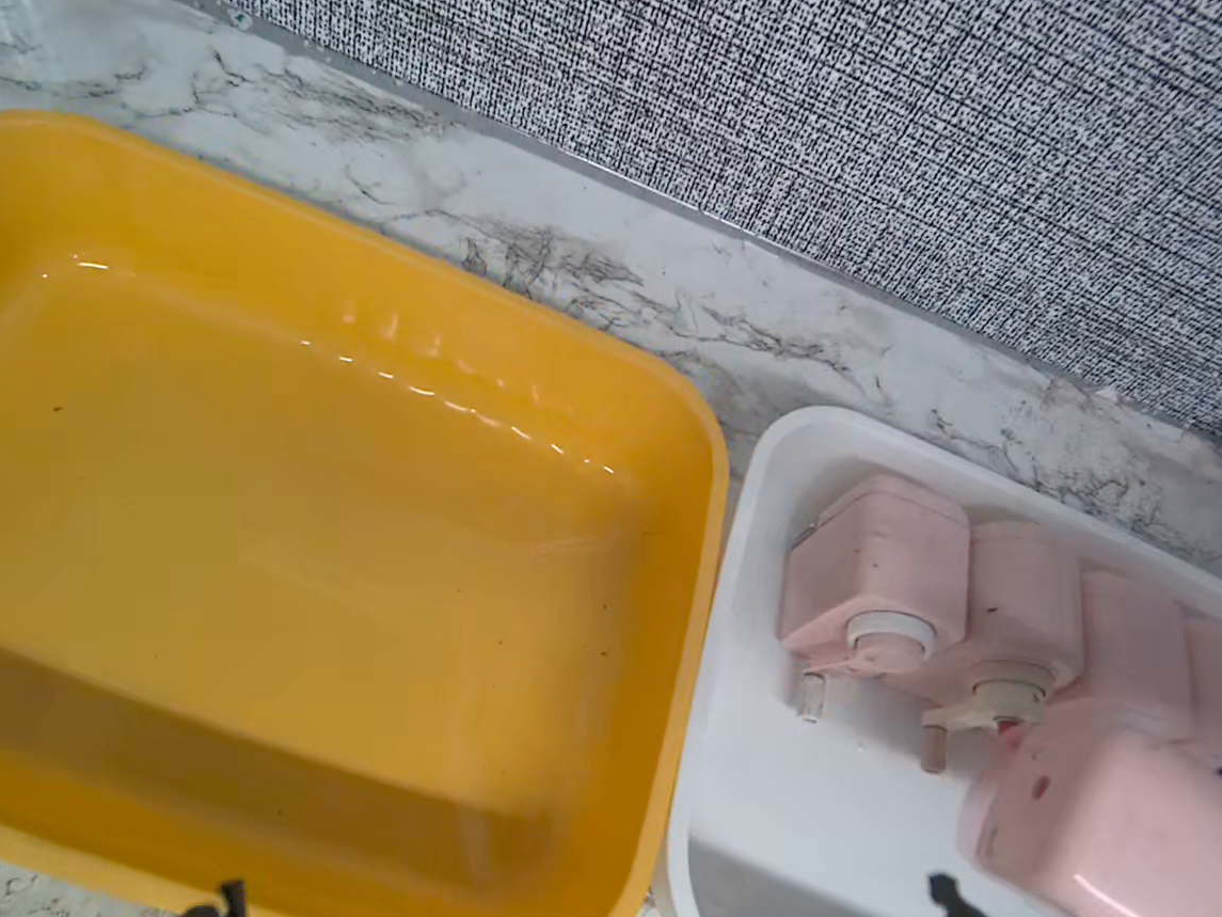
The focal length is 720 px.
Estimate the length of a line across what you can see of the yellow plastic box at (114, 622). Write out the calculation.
Real size ≈ 25.4 cm
Endpoints: (28, 868), (268, 191)
Size in pixels = √((268 − 28)² + (868 − 191)²) = 718 px
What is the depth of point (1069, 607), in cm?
30.8
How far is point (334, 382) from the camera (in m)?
0.35
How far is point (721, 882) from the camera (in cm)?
30.9
